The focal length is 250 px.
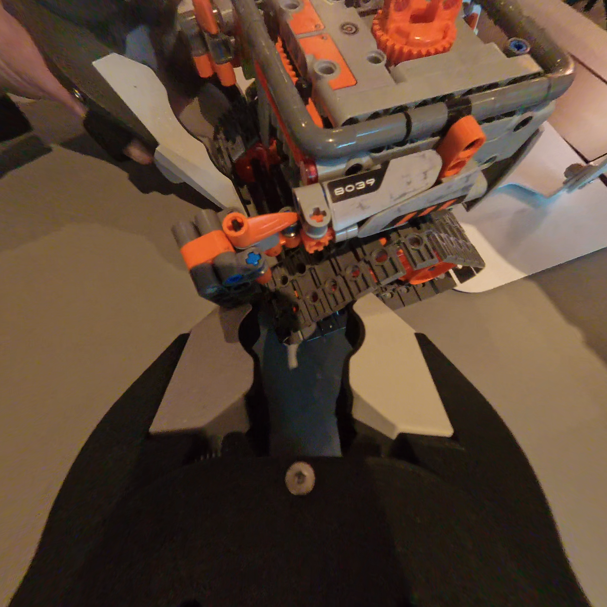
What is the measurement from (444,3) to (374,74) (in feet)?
0.108

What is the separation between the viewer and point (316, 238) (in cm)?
7.9

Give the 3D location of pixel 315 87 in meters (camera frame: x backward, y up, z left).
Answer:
(-0.074, 0.062, -0.004)

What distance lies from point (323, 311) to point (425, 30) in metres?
0.099

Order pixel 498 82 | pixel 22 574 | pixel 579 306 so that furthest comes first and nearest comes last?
1. pixel 579 306
2. pixel 22 574
3. pixel 498 82

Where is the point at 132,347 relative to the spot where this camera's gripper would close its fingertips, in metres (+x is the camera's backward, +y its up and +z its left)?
(-0.013, -0.044, 0.112)

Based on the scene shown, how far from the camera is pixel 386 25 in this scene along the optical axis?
0.076 m

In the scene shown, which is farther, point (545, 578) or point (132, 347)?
point (132, 347)

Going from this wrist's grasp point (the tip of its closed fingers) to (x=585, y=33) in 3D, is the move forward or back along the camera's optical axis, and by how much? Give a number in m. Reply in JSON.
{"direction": "forward", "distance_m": 0.121}

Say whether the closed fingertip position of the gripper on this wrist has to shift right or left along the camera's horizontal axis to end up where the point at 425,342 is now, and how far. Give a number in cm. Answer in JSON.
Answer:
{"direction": "right", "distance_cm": 4.2}

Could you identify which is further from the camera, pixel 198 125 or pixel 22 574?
pixel 198 125

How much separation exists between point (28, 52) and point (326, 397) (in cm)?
24.5

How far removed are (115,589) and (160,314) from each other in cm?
15.6

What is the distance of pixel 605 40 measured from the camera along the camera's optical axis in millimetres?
271

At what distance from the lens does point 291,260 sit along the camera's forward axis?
12.8 centimetres

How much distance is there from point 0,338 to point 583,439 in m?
0.369

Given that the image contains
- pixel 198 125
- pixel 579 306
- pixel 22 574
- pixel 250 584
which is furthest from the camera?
pixel 198 125

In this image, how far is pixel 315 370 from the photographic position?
0.532 ft

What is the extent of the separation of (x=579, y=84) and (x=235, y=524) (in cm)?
42.8

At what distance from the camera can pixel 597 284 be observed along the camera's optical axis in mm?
182

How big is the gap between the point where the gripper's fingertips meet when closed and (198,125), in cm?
18.6

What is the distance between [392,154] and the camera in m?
0.076

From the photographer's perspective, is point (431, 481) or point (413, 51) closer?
point (431, 481)

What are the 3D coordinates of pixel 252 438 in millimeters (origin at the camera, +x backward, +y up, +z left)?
(-150, -80, 30)

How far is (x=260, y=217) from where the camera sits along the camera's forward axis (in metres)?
0.076

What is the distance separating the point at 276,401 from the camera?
15.6cm

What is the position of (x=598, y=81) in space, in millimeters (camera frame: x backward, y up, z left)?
(-250, 218, -289)
